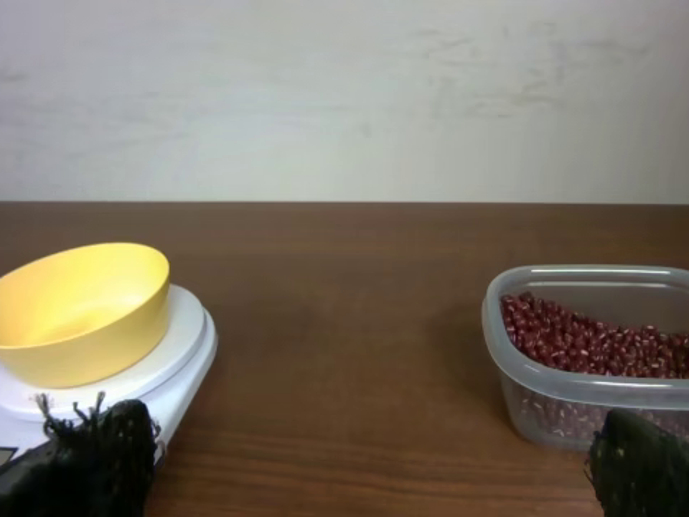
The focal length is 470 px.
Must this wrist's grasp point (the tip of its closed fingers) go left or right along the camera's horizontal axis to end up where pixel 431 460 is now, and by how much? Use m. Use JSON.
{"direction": "right", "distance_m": 0.046}

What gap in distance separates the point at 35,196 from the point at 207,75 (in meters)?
0.335

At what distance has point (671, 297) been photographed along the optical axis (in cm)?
30.2

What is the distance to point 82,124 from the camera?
641 mm

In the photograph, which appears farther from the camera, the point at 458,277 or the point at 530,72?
the point at 530,72

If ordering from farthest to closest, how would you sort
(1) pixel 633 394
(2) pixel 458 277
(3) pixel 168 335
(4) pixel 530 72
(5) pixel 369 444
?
(4) pixel 530 72, (2) pixel 458 277, (3) pixel 168 335, (5) pixel 369 444, (1) pixel 633 394

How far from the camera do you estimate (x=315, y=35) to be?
54.0 centimetres

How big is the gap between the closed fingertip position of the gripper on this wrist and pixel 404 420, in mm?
227

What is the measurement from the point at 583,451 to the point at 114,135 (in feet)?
2.125

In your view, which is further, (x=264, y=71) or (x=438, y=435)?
(x=264, y=71)

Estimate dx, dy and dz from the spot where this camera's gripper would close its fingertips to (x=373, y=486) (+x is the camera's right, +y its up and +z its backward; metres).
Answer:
(0.010, -0.097, -0.173)

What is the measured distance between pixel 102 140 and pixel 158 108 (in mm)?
98

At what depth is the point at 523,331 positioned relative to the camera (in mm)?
280

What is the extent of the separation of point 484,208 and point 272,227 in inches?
10.66

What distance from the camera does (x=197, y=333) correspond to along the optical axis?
0.346 metres

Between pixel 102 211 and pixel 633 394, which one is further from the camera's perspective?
pixel 102 211

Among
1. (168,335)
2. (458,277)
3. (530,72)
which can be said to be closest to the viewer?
(168,335)

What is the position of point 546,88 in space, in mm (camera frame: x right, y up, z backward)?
(236, 199, -526)

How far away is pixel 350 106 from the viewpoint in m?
0.573

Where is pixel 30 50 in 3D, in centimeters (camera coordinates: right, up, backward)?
(-38.8, 25.8, -60.3)

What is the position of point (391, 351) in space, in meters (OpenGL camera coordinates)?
(0.038, -0.074, -0.369)

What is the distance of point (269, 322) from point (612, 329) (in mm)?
273

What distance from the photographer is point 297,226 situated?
0.578 m

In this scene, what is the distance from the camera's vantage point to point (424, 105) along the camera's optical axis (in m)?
0.558

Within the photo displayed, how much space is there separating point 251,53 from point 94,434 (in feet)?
1.829

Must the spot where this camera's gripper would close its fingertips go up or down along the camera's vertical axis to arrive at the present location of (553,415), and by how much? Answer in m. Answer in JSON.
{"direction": "down", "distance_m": 0.054}

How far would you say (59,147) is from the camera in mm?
661
